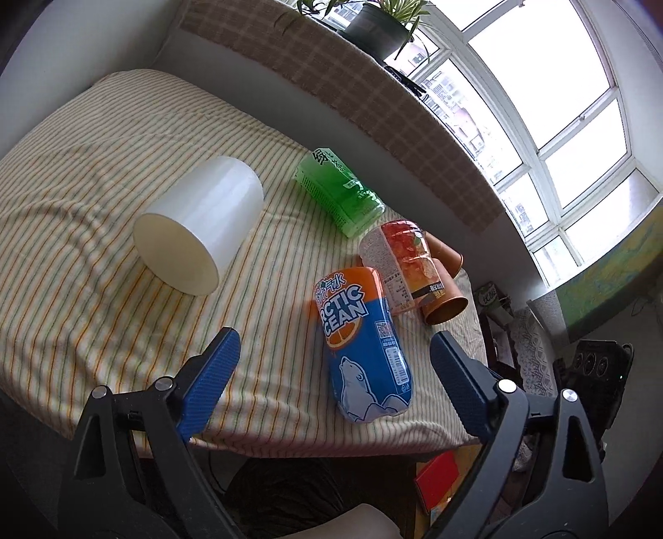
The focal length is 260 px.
Query: What's the length of the vector from the surface at 315,329 to the surface at 310,419? (Unit: millimetres) Return JSON.
Result: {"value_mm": 84}
Query: Say the depth of the surface at 320,103. (Unit: millimetres) Return JSON.
Result: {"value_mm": 432}
Query: Measure how far the surface at 201,150 and the surface at 320,103 are from each other. (Unit: millimetres) Return JSON.
Result: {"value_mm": 288}
Query: Find the depth of the surface at 310,419. (Unit: millimetres) Return JSON.
Result: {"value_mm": 173}
